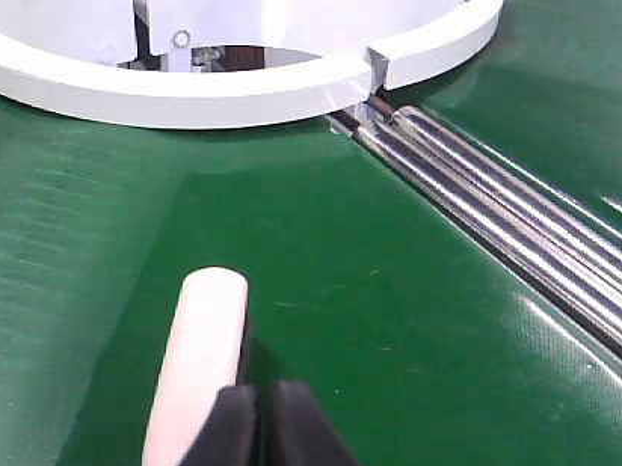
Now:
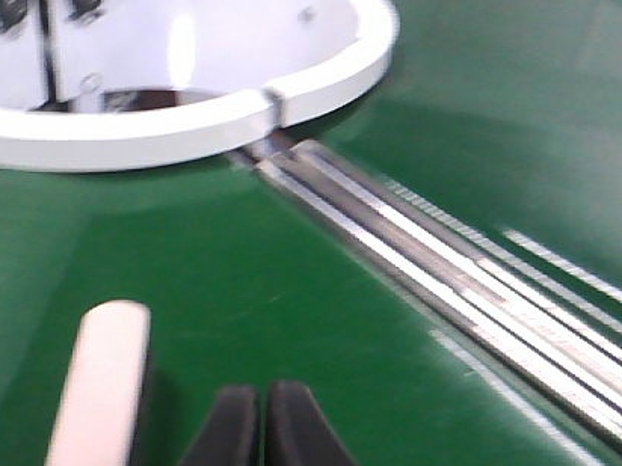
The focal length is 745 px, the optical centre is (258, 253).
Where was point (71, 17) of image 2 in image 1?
out of view
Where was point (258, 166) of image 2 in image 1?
[357, 131]
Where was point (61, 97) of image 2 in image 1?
[153, 52]
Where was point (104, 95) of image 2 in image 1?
[193, 50]
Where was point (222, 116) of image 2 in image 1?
[323, 78]
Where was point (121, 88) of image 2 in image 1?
[211, 43]
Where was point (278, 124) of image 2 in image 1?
[379, 87]
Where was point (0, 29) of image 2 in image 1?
out of view
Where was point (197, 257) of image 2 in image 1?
[293, 223]
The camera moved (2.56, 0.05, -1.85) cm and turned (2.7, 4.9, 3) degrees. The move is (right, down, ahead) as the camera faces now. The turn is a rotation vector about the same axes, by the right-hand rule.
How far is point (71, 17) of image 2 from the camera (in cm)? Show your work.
Match in image 1: out of view, so can't triangulate
Depth by eye ≈ 109.9 cm
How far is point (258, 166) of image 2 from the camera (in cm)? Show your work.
Match in image 1: (357, 131)
Lens distortion: small
Corrected for the turn = (357, 131) rotated by (-2.7, -4.9, -3) degrees = (287, 164)
Parallax in x = 287 − 258 = 29 px
Pixels from centre = 287 − 258 = 29 px
Depth = (focal length × move right − pixels from centre × move ahead) / parallax = (745 × 2.56 − 29 × (-1.85)) / 29 = (1907.2 − (-53.65)) / 29 = 1960.85 / 29 = 67.6 cm
